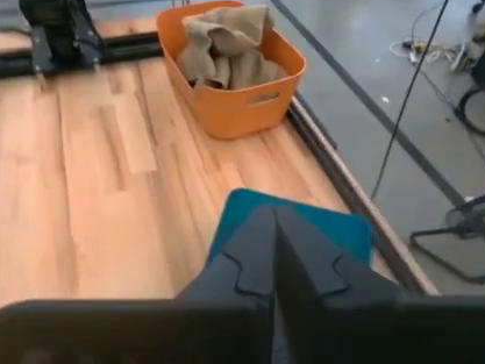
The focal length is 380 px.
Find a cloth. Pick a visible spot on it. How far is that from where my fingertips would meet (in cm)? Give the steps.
Where the fingertips would meet: pixel (275, 221), depth ≈ 10.9 cm
Cloth: pixel (221, 59), depth ≈ 60.2 cm
Forward = object depth - fingertip depth = 60.2 - 10.9 = 49.3 cm
Right of the fingertips ≈ -3.8 cm
Down from the fingertips ≈ -17.4 cm
Straight-line distance = sqrt(forward^2 + right^2 + down^2) = sqrt(49.3^2 + (-3.8)^2 + (-17.4)^2) = 52.4 cm
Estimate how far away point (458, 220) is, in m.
1.474
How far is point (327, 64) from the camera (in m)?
2.240
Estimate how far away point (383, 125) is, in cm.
190.6
